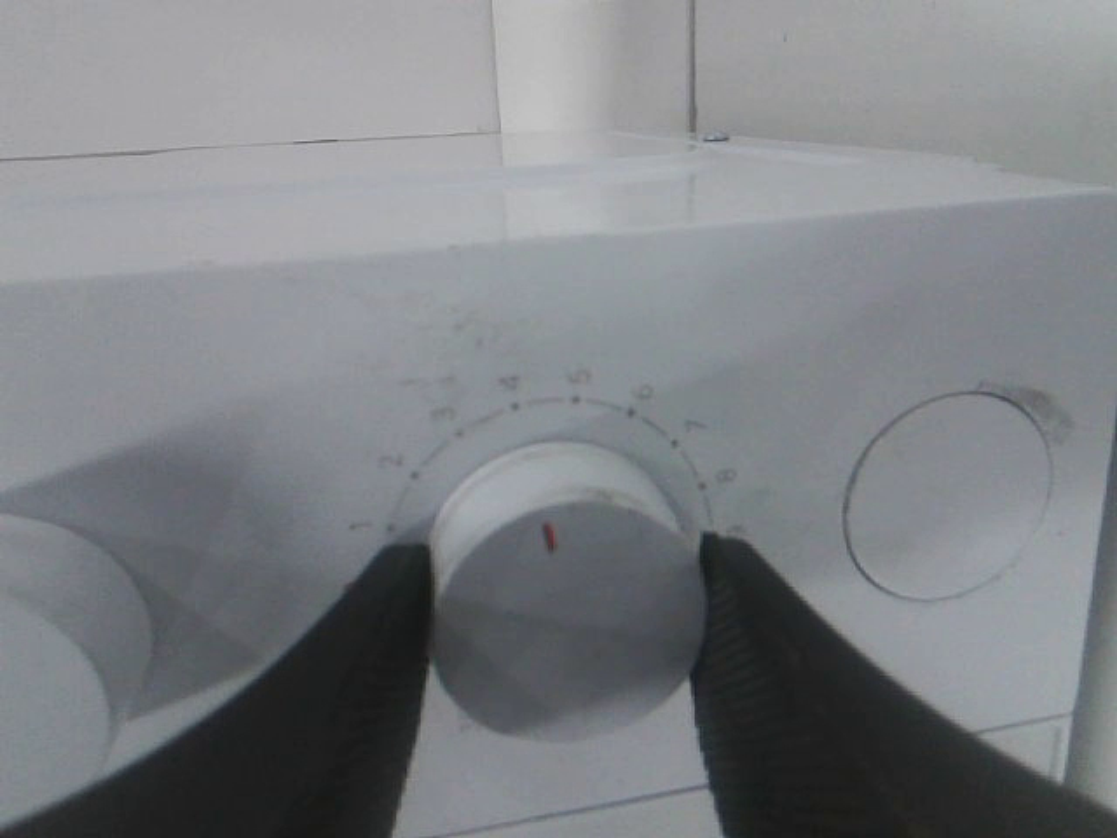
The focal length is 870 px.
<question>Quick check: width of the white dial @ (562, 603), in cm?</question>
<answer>3.5 centimetres or so.</answer>
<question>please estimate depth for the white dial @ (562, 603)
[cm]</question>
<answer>11.0 centimetres from the camera.</answer>
